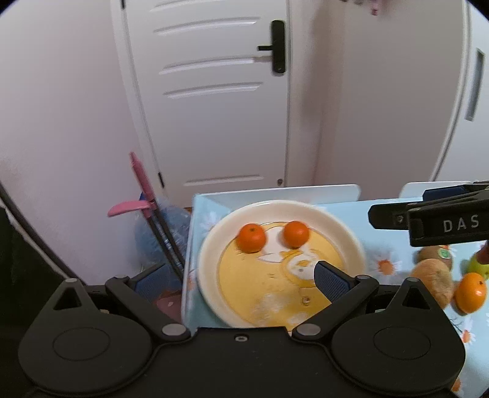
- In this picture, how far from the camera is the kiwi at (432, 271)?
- 18.7 cm
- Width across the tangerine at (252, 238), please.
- 3.8 cm
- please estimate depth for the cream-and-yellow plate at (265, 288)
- 25.9 cm
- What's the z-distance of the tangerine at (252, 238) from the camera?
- 28.4 cm
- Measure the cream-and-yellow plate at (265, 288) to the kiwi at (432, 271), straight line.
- 20.4 cm
